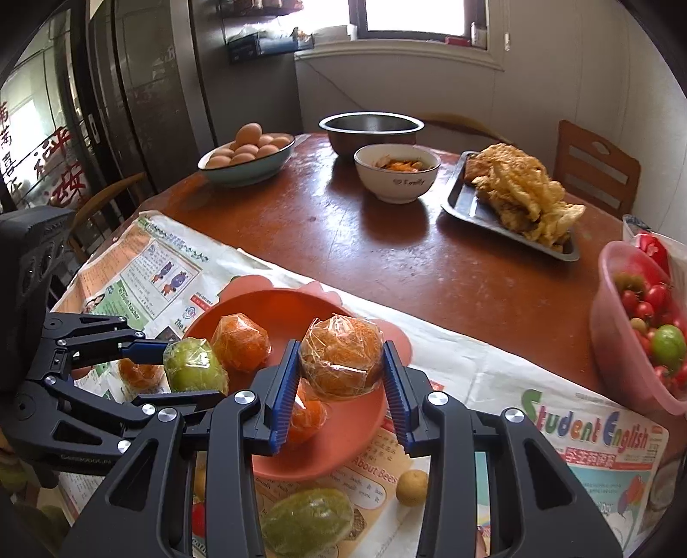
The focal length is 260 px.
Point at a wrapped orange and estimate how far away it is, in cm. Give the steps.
Pixel: (341, 361)
Edges: (300, 354), (381, 358)
Size in the image = √((381 − 300)² + (358 − 354)²) = 81 px
True size ≈ 3.4 cm
Distance = focal length × true size ÷ size in the image = 260 × 3.4 ÷ 81 = 10.9 cm
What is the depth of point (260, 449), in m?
0.064
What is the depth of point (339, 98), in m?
0.986
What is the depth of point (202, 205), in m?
0.382
